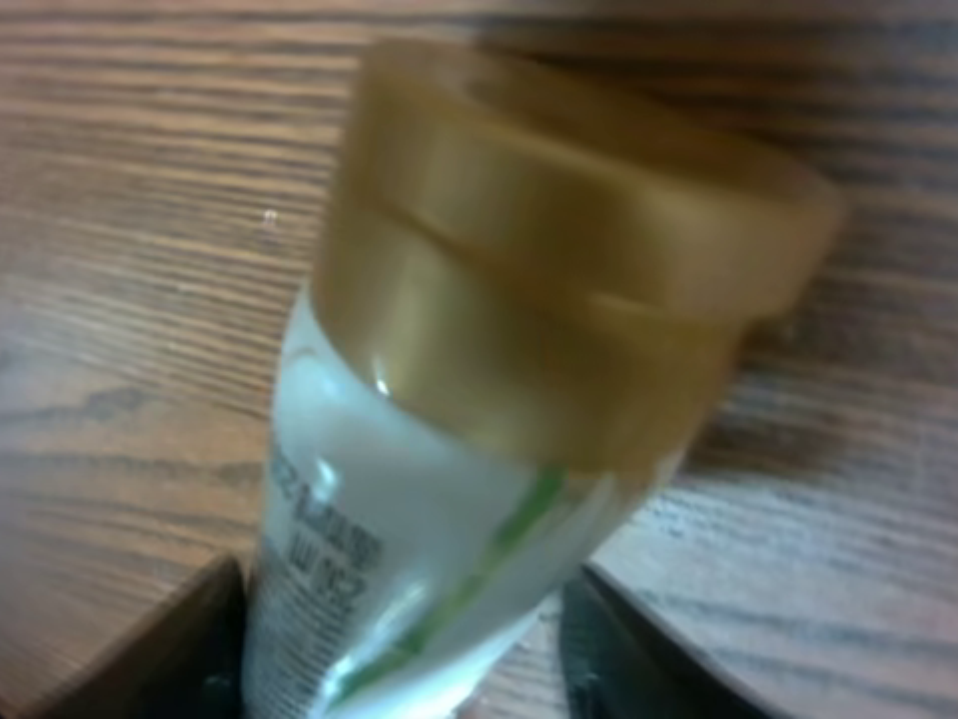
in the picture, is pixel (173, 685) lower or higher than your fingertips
Lower
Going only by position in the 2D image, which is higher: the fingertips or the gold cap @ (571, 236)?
The gold cap @ (571, 236)
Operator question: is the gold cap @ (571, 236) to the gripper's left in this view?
Nope
